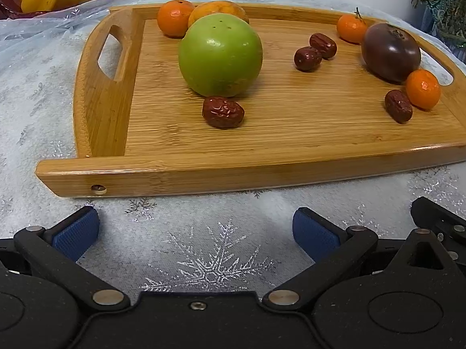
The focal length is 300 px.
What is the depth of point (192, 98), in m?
0.215
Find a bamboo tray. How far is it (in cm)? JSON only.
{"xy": [320, 125], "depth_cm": 19.6}
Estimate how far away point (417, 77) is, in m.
0.207
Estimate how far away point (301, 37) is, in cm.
30.8
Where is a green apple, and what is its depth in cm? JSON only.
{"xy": [220, 49], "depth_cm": 18.1}
